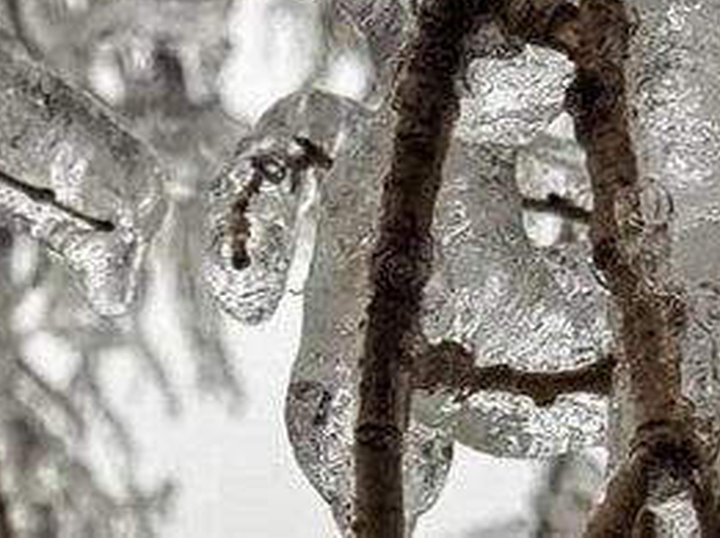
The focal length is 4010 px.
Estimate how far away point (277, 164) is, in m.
0.720
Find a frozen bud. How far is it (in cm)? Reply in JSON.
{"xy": [271, 200], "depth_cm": 71.2}
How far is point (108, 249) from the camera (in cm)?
80.4
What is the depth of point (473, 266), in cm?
62.5
